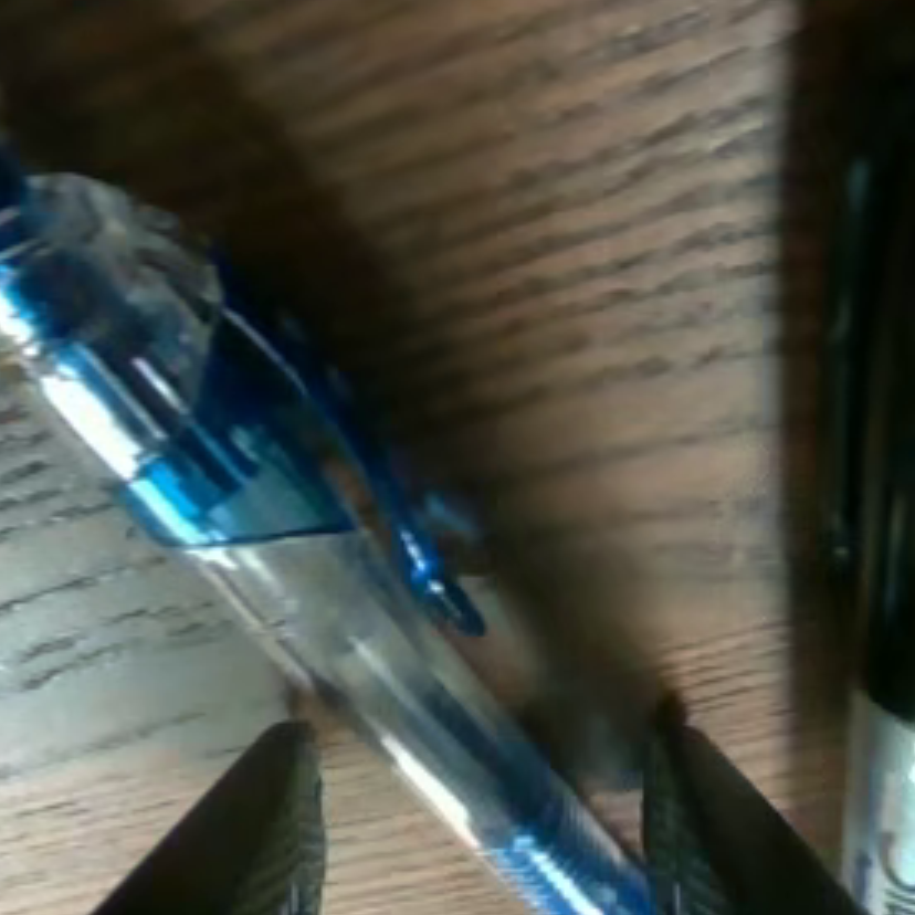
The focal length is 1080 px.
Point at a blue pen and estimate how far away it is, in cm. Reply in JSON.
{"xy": [183, 382], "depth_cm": 6.2}
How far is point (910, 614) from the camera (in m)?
0.071
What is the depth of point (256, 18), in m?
0.061
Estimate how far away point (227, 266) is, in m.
0.067
